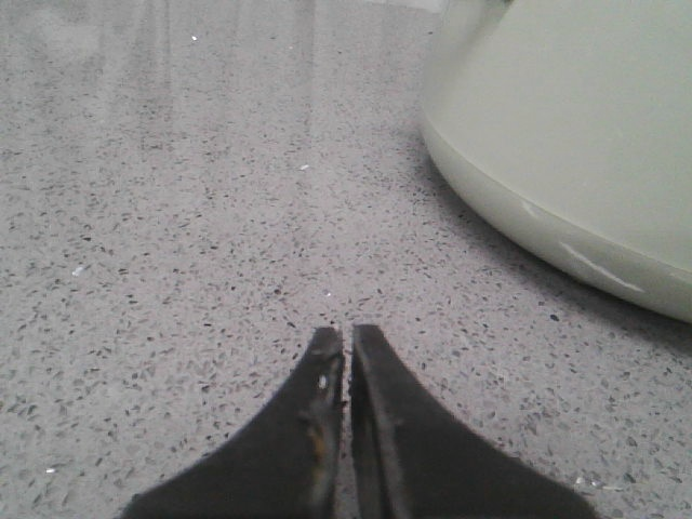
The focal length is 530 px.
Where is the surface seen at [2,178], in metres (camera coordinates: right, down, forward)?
(-0.147, -0.025, 0.230)

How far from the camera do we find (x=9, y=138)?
0.258 meters

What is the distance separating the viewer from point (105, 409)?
0.487 feet

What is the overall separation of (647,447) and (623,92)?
10.7 centimetres

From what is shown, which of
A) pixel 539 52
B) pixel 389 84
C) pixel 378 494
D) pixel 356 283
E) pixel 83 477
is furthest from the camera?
pixel 389 84

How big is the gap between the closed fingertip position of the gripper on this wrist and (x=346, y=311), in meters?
0.076

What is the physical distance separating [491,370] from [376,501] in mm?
120

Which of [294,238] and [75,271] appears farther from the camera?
[294,238]

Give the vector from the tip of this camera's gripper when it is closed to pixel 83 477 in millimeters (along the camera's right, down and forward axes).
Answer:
(-64, 26, 16)

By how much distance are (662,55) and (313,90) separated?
246mm

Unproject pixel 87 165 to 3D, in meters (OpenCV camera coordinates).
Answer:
(-0.120, -0.033, 0.247)

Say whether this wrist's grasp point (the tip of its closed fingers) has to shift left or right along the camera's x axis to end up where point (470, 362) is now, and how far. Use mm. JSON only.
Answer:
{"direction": "right", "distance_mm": 42}

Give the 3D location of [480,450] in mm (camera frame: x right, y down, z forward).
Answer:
(16, 26, 66)

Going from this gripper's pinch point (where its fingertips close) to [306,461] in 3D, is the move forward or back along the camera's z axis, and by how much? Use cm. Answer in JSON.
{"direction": "back", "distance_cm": 5.4}

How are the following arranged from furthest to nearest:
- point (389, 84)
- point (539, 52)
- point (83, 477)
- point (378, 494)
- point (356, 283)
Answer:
point (389, 84), point (356, 283), point (539, 52), point (83, 477), point (378, 494)

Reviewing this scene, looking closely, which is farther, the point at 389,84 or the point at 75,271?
the point at 389,84

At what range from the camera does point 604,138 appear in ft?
0.556

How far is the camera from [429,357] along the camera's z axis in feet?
0.590

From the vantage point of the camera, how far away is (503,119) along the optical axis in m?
0.197

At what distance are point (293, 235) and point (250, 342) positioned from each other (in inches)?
2.47

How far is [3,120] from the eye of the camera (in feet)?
0.888

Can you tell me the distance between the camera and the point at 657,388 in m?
0.182

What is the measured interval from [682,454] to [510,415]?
0.052 metres

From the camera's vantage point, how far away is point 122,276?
0.628 ft

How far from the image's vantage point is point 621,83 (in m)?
0.162
